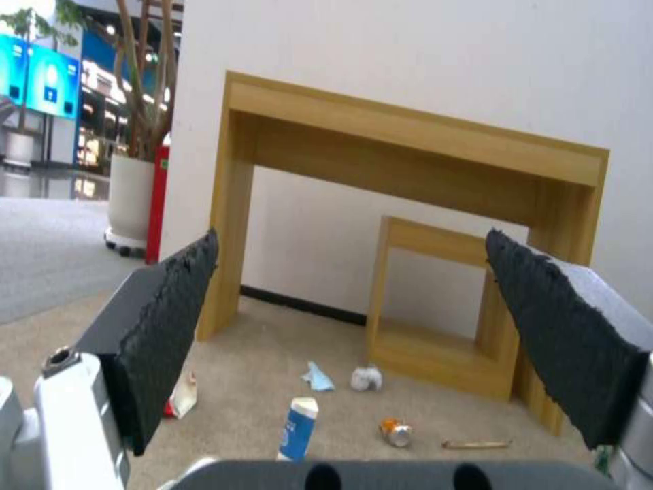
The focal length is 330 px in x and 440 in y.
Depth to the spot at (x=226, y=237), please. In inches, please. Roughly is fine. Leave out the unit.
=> 53
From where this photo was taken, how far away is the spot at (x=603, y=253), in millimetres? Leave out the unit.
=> 1707
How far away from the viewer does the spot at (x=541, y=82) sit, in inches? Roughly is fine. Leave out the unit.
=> 66
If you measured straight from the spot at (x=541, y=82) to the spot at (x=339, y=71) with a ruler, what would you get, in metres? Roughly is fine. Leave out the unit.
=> 1.05
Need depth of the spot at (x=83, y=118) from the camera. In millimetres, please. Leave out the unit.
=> 6696
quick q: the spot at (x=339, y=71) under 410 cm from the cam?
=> yes
